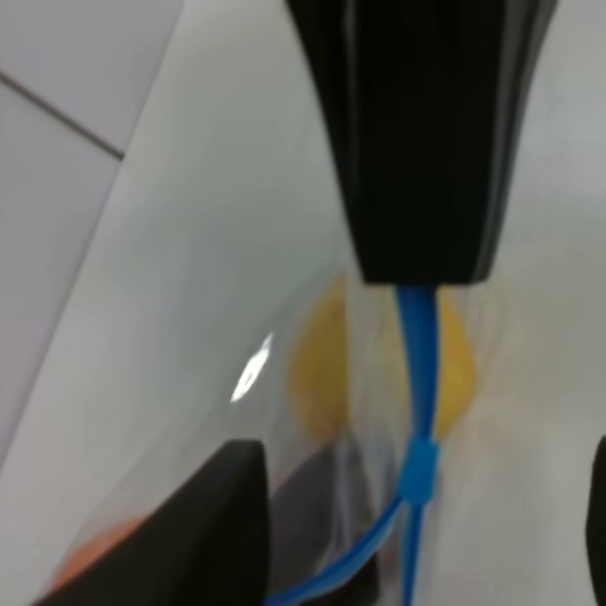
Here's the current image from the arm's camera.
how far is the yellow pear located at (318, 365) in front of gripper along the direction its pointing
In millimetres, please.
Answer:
217 mm.
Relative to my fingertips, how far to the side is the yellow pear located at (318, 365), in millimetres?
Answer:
Left 45 mm.
